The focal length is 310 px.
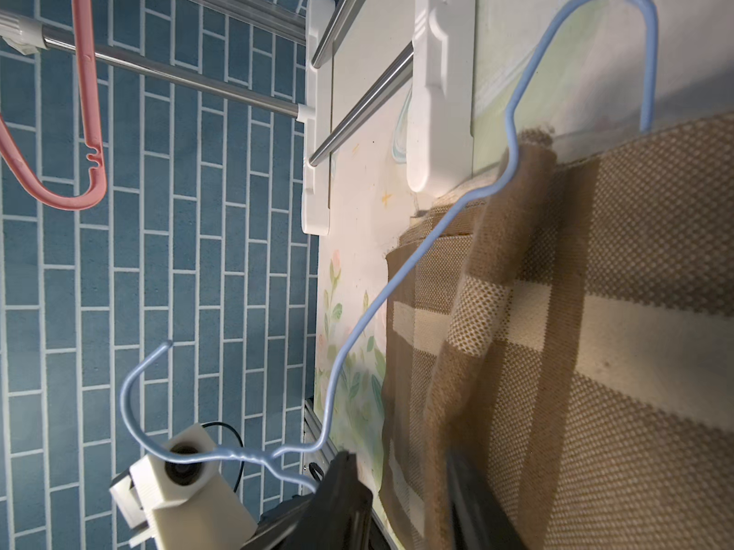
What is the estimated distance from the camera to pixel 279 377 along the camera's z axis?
0.683 meters

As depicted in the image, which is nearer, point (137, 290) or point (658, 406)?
point (658, 406)

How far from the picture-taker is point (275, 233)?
2.167ft

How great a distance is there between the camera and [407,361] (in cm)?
26.7

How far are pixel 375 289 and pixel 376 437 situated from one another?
171 mm

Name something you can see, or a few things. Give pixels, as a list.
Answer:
- brown-striped scarf [639,333]
- pink hanger [87,95]

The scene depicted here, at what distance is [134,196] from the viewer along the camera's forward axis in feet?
1.858

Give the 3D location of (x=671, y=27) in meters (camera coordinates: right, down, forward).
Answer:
(0.136, -0.103, 0.129)

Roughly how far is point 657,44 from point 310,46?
1.805 ft

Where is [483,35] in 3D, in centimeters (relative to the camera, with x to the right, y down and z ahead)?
(9.0, -17.0, 23.4)

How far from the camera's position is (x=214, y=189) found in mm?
613

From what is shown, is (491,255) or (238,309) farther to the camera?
(238,309)

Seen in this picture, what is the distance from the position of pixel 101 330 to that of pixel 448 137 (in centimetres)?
62.9

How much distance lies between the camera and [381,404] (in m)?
0.363

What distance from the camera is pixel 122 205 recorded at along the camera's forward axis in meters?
0.559

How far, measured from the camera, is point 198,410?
0.624m

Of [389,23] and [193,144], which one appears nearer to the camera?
[389,23]

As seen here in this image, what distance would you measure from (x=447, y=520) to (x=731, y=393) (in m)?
0.092
